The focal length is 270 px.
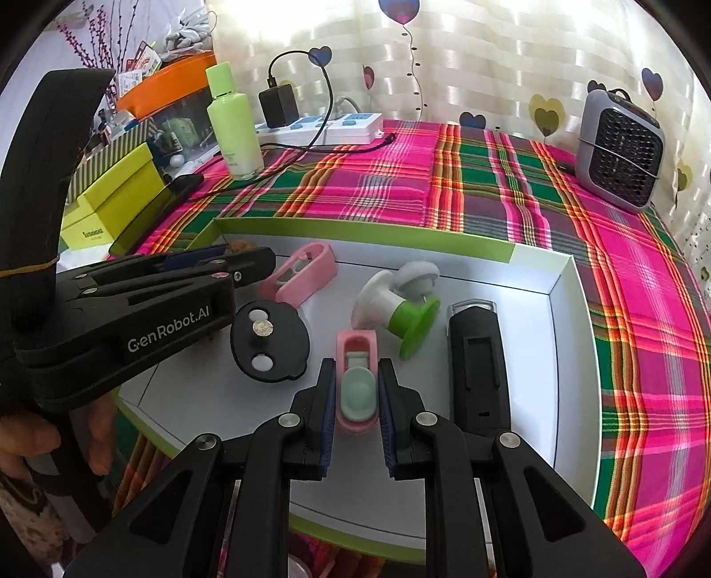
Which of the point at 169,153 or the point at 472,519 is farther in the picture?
the point at 169,153

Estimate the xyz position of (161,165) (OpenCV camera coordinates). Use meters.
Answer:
(-0.398, -0.276, 0.417)

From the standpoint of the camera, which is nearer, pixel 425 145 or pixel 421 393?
pixel 421 393

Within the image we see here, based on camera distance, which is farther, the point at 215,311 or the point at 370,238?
the point at 370,238

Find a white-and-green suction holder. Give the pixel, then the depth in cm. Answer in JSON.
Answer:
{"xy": [400, 307], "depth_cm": 12.1}

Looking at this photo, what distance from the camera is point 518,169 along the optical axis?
0.245 metres

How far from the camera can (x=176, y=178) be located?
1.053ft

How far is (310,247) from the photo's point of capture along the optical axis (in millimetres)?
164

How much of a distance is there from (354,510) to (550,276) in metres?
0.158

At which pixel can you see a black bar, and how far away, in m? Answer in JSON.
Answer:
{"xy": [478, 365], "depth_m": 0.104}

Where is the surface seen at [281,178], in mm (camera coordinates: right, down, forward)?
(-80, -132, 275)

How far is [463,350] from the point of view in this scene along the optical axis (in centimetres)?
10.9

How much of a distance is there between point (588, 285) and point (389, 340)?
152mm

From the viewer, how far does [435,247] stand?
0.144 m

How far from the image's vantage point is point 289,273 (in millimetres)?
158

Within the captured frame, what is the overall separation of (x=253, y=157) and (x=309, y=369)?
0.270 meters

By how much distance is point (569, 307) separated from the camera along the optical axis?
112 millimetres

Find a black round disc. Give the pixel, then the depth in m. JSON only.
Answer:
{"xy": [270, 340], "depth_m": 0.129}

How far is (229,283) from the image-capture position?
0.090m

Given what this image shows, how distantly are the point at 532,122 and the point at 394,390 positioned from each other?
1.598ft
